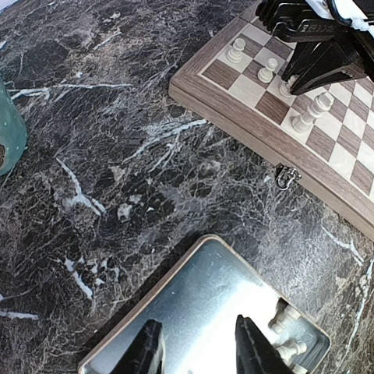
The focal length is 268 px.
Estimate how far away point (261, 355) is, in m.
0.064
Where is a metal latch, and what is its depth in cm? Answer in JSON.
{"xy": [287, 177], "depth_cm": 25.4}
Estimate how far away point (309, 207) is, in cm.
25.3
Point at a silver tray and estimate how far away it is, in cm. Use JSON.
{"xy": [200, 304], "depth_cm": 21.0}
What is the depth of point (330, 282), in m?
0.234
